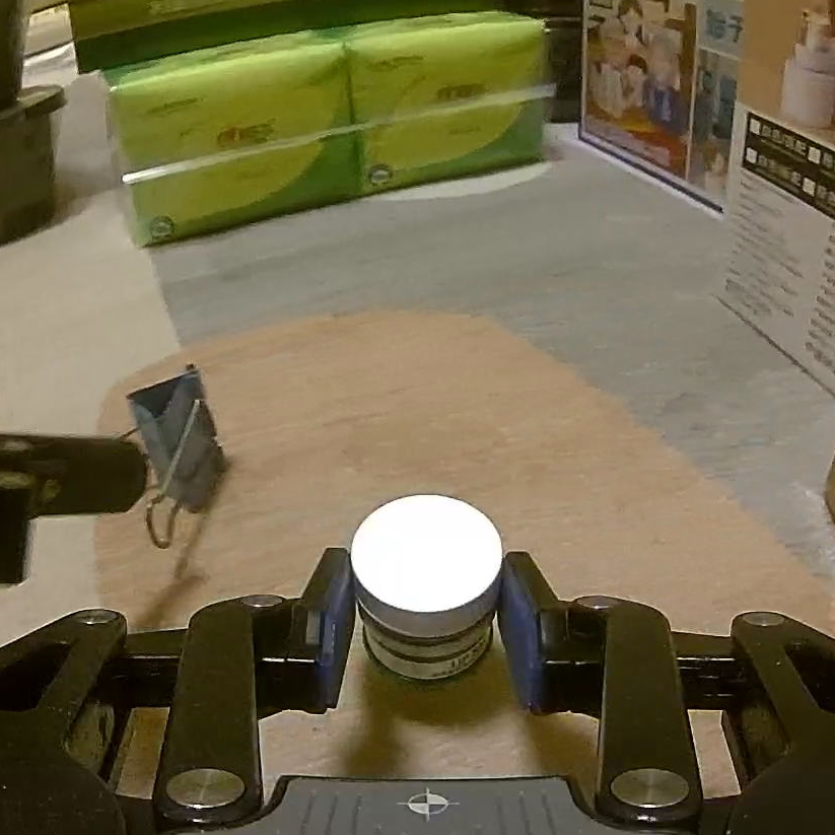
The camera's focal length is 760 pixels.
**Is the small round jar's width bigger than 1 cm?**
Yes

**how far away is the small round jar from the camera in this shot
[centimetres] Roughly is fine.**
Approximately 13 cm

